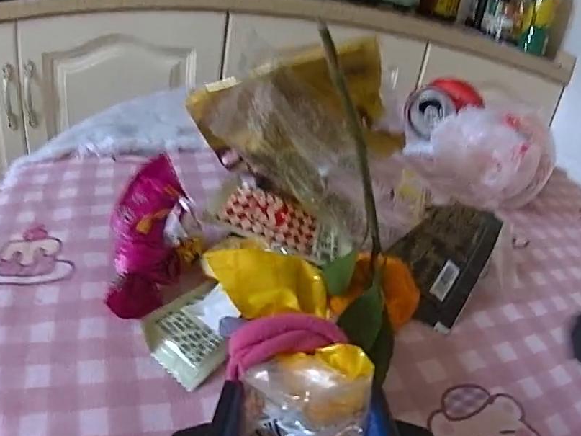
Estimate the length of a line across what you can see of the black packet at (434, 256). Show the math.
Physical size ≈ 5.0 cm
Edge pixels: (400, 238), (478, 280)
Size in the image = √((478 − 400)² + (280 − 238)²) = 89 px
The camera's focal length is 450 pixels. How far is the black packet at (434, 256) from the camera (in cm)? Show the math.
Depth = focal length × physical size ÷ size in the image = 450 × 5.0 ÷ 89 = 25.3 cm
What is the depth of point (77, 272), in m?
0.204
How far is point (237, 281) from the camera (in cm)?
15.6
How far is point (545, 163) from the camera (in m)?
0.313
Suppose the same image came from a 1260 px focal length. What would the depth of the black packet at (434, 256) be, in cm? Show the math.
Depth = focal length × physical size ÷ size in the image = 1260 × 5.0 ÷ 89 = 70.8 cm
